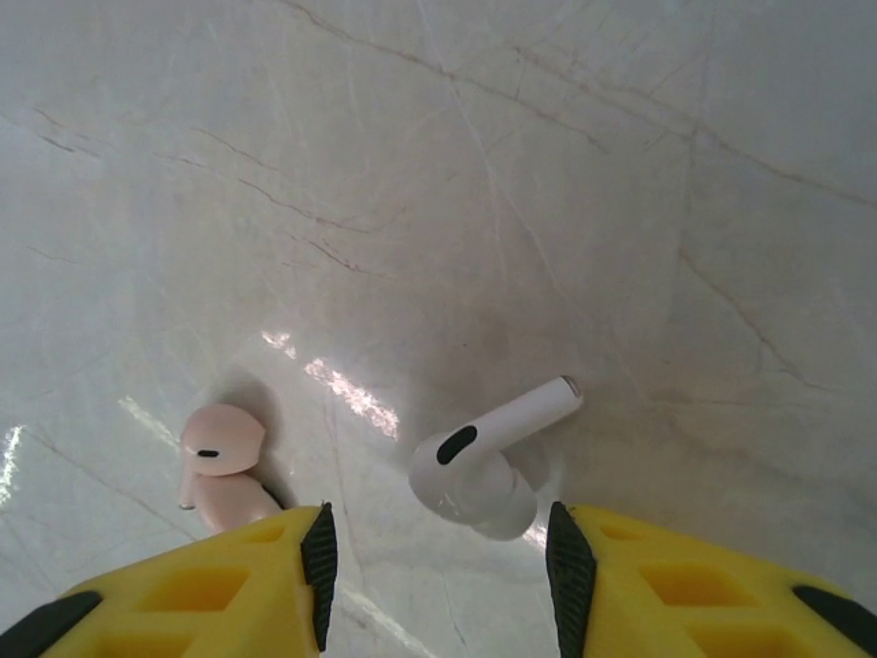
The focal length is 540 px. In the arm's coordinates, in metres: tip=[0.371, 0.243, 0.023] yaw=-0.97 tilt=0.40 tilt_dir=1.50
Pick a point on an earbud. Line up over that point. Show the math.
Earbud: at (480, 468)
Going straight down, the gripper lands at: (440, 533)
Error right in the image ≈ 0.007 m
Error up in the image ≈ 0.014 m
Image right, in the arm's axes = (cos(yaw), sin(yaw)) = (cos(-0.97), sin(-0.97)) = (0.565, -0.825)
Image up, in the arm's axes = (-sin(yaw), cos(yaw)) = (0.825, 0.565)
Move = error right × image right + error up × image up = 0.007 × (0.565, -0.825) + 0.014 × (0.825, 0.565) = (0.016, 0.002) m
New position = tip + move = (0.371, 0.243) + (0.016, 0.002) = (0.387, 0.245) m
Distance to move = √(0.016² + 0.002²) = 0.016 m
Lined up already (within 0.02 m)? 0.016 < 0.02, so yes
